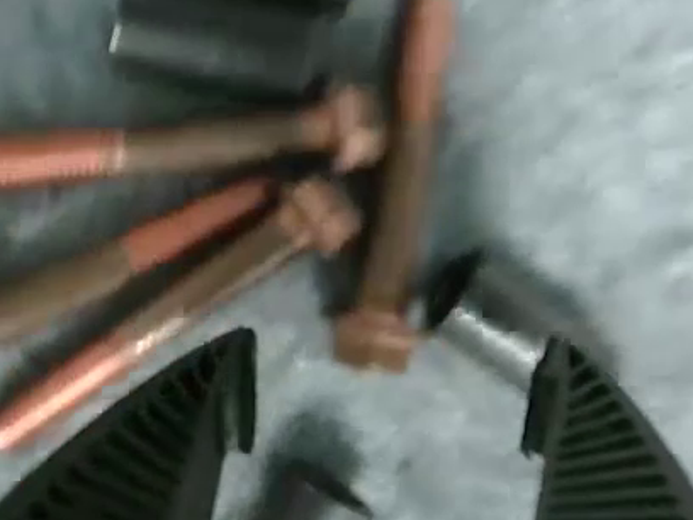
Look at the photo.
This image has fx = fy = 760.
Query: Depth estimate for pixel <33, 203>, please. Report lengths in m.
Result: Approx. 0.132m
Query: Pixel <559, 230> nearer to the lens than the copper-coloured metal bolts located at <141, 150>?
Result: No
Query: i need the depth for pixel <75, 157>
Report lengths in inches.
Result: Approx. 5.1in
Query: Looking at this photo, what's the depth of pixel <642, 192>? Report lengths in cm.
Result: Approx. 15.7cm
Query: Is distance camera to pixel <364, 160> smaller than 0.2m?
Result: Yes
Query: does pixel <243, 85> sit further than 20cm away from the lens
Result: No
